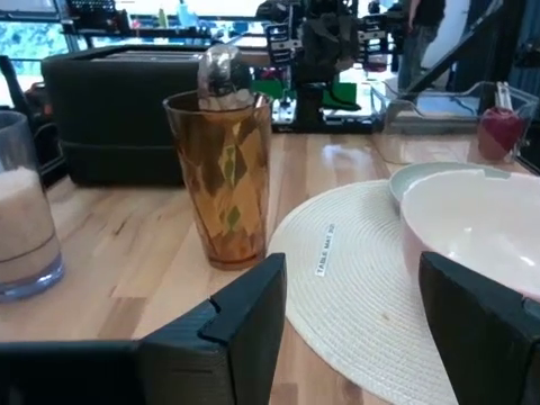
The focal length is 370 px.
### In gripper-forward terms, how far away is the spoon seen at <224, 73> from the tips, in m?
It's 0.196 m.

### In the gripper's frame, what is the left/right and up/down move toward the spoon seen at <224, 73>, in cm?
Go 8.3 cm to the left and 5.6 cm up.

